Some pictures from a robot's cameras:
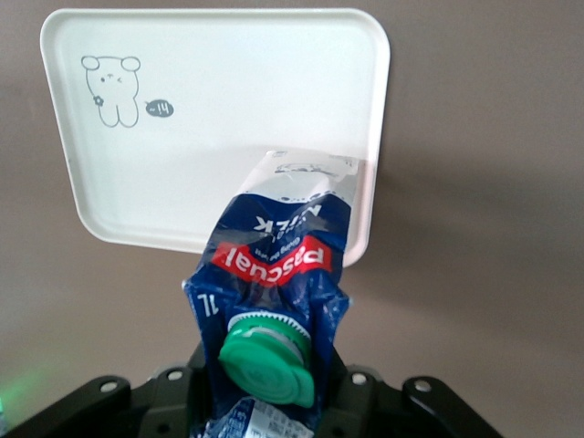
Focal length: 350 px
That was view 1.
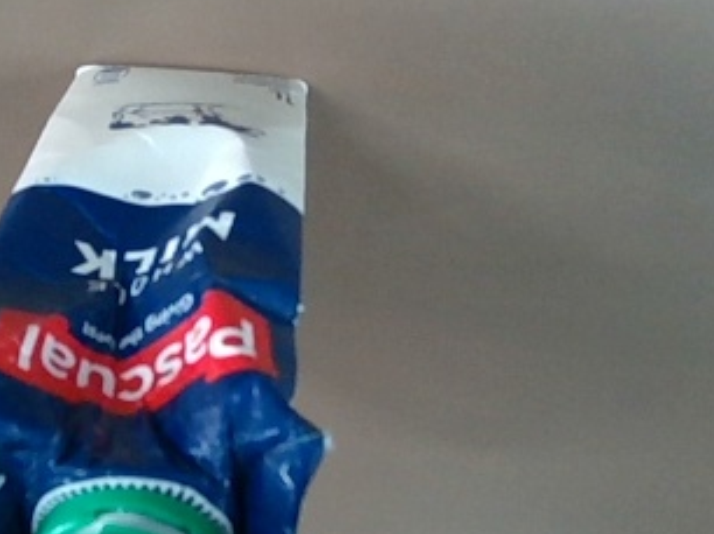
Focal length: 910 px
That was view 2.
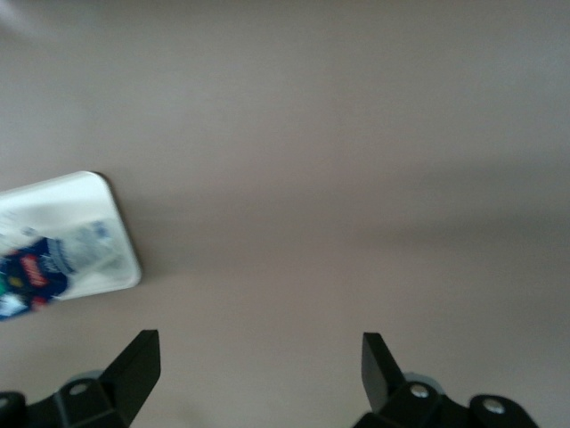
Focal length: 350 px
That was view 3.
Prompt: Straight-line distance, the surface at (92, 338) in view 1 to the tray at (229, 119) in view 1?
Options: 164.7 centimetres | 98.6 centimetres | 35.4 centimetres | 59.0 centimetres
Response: 35.4 centimetres

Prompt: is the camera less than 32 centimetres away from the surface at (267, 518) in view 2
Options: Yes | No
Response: Yes

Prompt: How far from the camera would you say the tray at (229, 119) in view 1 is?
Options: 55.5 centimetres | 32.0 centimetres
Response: 32.0 centimetres

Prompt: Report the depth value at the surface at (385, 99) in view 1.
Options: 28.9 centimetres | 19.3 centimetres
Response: 28.9 centimetres

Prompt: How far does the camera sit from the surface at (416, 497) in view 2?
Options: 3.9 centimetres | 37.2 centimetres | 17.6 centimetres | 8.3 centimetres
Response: 37.2 centimetres

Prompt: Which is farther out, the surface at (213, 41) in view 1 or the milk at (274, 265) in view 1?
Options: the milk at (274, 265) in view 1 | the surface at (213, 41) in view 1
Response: the surface at (213, 41) in view 1

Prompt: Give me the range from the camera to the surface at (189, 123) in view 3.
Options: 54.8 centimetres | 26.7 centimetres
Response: 54.8 centimetres

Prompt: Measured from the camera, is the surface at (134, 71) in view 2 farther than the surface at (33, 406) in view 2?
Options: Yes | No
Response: Yes

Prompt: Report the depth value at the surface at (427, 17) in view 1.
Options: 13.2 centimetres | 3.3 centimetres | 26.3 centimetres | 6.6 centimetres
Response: 26.3 centimetres

